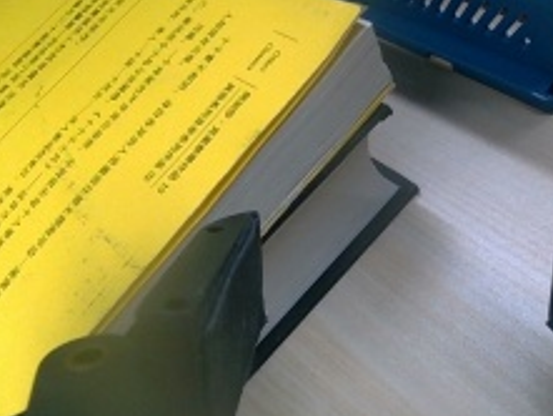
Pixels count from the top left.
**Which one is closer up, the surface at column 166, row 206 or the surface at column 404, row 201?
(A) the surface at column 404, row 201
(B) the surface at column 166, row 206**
(B) the surface at column 166, row 206

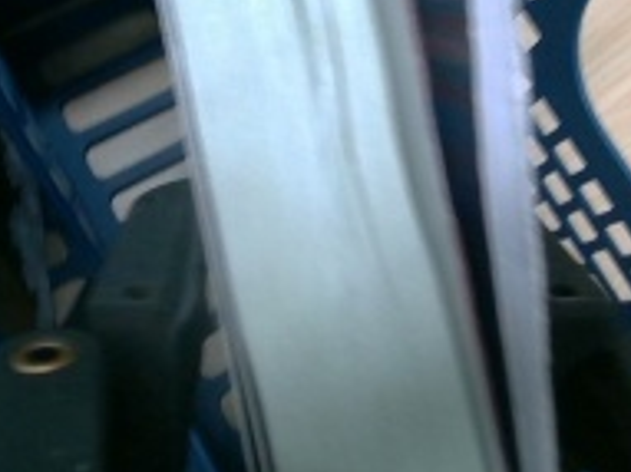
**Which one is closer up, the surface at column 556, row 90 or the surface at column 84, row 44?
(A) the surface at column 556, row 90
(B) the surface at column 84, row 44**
(A) the surface at column 556, row 90

